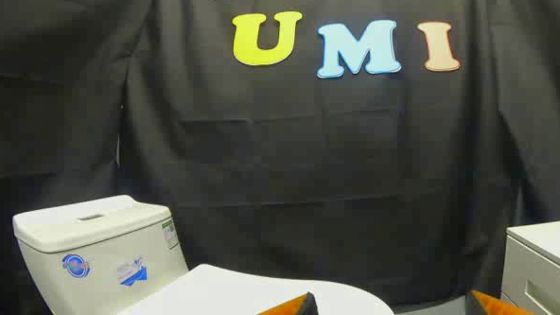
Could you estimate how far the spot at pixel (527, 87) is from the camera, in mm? 781
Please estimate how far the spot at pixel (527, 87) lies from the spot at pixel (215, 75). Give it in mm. 1210
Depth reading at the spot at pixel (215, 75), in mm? 1263
